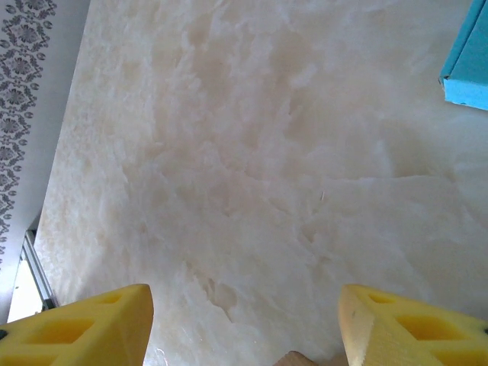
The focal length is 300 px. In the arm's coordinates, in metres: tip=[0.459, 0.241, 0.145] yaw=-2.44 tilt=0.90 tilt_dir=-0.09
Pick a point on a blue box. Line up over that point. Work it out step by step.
Blue box: pixel (463, 78)
Going straight down, the gripper lands at: (379, 262)
Error right in the image ≈ 0.055 m
Error up in the image ≈ 0.093 m
Image right, in the arm's axes = (cos(yaw), sin(yaw)) = (cos(-2.44), sin(-2.44)) = (-0.764, -0.645)
Image up, in the arm's axes = (-sin(yaw), cos(yaw)) = (0.645, -0.764)
Move = error right × image right + error up × image up = 0.055 × (-0.764, -0.645) + 0.093 × (0.645, -0.764) = (0.018, -0.107) m
Target = tip + move = (0.459, 0.241) + (0.018, -0.107) = (0.477, 0.134) m
Length of the move = √(0.018² + (-0.107)²) = 0.109 m
Lined up before moving (within 0.02 m)? 0.109 ≥ 0.02, so no
